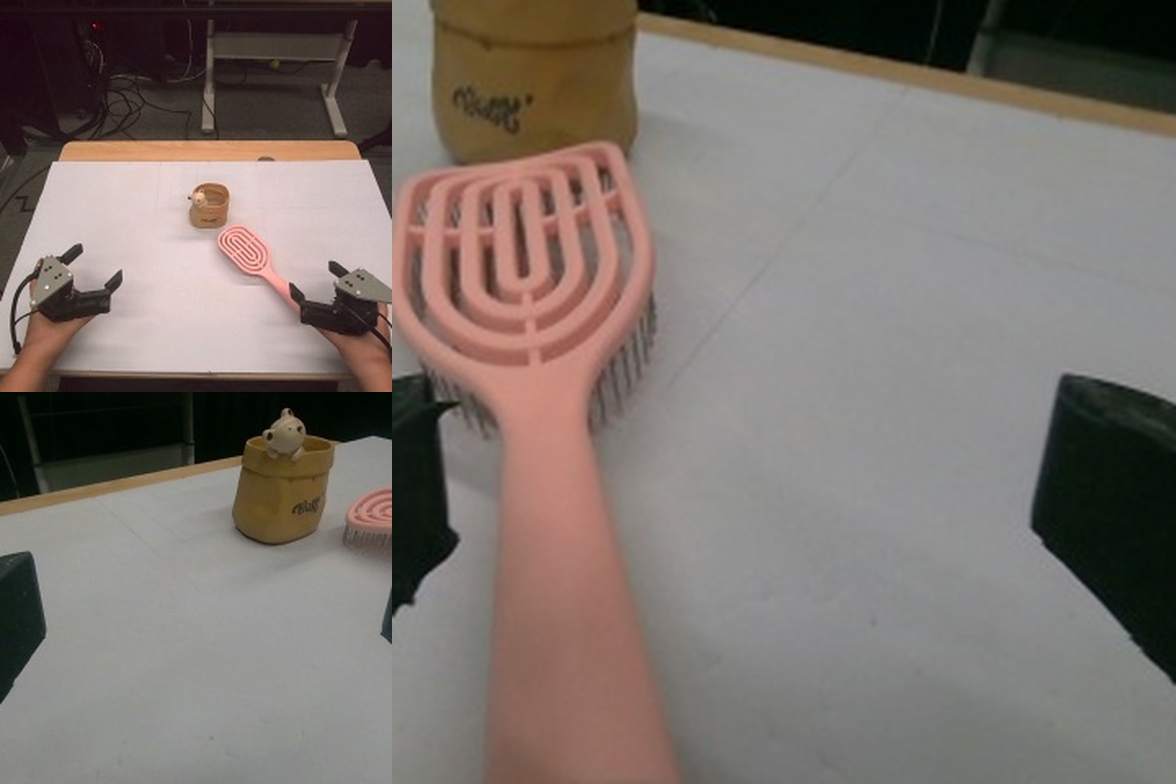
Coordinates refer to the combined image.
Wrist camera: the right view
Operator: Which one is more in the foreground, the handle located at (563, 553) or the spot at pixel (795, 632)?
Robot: the handle located at (563, 553)
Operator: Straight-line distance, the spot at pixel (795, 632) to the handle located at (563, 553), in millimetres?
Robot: 55 mm
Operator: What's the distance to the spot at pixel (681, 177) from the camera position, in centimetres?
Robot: 30 cm
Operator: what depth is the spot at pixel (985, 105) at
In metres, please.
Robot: 0.39 m
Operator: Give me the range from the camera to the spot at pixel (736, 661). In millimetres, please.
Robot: 148 mm
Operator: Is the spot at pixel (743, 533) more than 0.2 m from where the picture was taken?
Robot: nope
